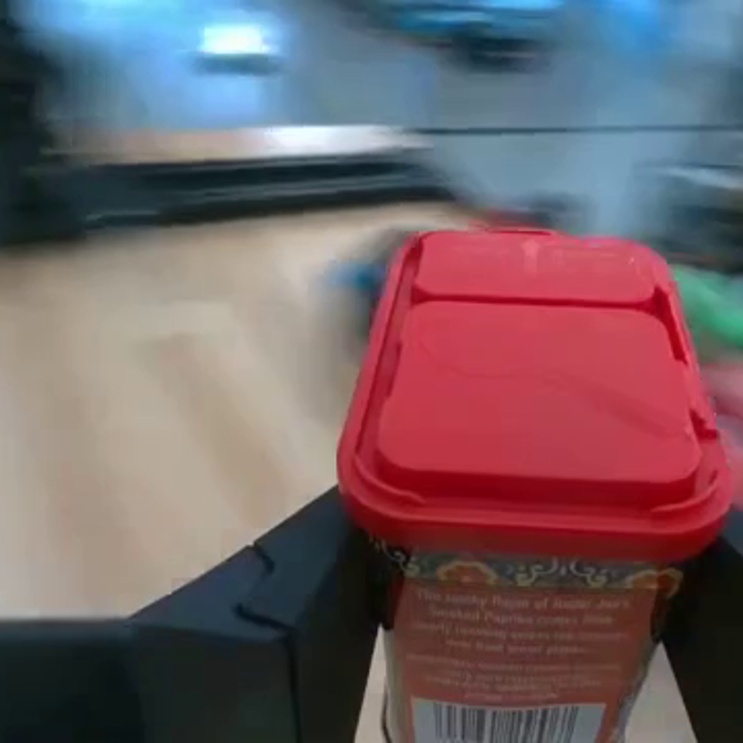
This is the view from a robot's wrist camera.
<question>In the real world, how wide is the red lid seen at (531, 442)?</question>
<answer>around 4.6 cm</answer>
<question>Depth of the red lid seen at (531, 442) from the viewer?</question>
<answer>around 8.1 cm</answer>
